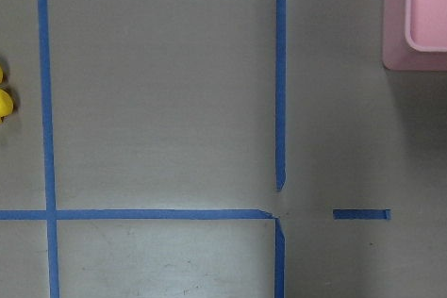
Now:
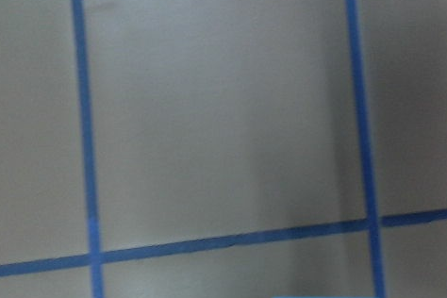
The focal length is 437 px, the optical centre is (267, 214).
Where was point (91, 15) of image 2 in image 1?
out of view
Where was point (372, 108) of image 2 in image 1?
out of view
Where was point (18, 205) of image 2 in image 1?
out of view
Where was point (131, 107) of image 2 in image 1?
out of view
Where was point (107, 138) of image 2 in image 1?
out of view
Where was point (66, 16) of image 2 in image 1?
out of view
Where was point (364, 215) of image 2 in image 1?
out of view
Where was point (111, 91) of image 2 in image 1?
out of view
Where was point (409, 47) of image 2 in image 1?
out of view
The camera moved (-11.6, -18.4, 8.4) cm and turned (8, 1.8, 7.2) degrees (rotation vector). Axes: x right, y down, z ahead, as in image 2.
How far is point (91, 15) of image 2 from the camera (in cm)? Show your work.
In image 1: out of view, so can't triangulate
Depth by eye ≈ 38.2 cm
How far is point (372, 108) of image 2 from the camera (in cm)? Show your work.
In image 1: out of view, so can't triangulate
Depth by eye ≈ 38.6 cm
